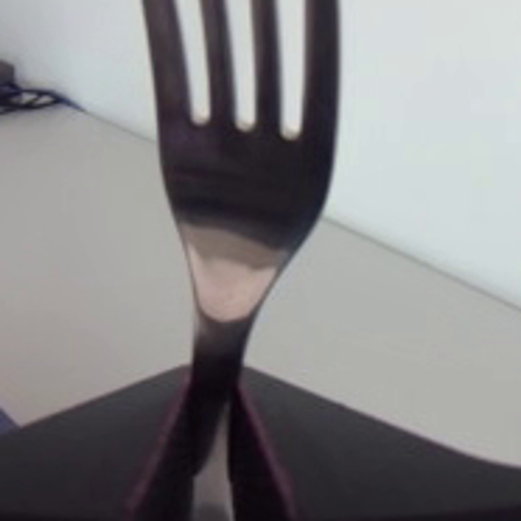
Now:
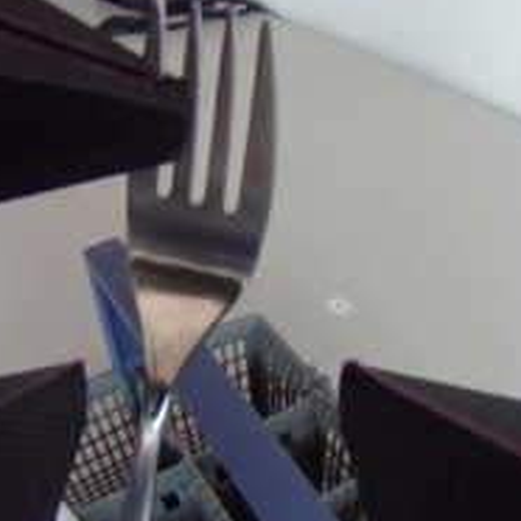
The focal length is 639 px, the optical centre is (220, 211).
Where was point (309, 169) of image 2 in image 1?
[112, 265]
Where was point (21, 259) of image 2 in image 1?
out of view
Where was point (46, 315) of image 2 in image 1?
out of view
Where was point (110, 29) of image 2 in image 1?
out of view
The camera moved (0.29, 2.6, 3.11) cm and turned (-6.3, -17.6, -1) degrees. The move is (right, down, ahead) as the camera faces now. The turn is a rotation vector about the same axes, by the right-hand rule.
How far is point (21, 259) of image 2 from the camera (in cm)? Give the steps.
In image 1: out of view, so can't triangulate
Depth: about 58.1 cm
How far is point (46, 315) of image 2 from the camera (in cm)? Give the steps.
In image 1: out of view, so can't triangulate
Depth: about 52.0 cm
